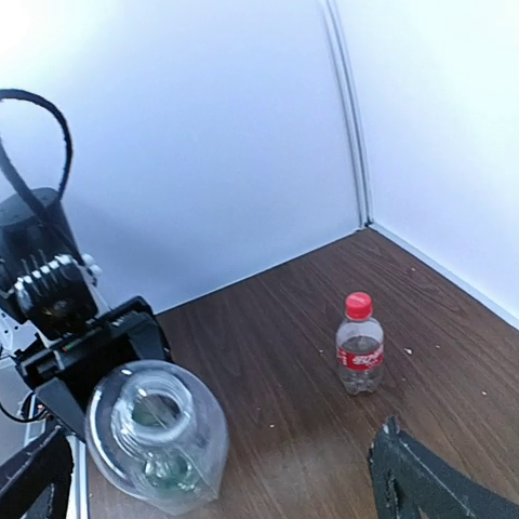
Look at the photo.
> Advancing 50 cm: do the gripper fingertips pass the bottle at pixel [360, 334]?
yes
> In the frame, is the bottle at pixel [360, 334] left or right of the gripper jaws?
right
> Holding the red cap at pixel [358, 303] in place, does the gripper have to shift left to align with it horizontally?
no
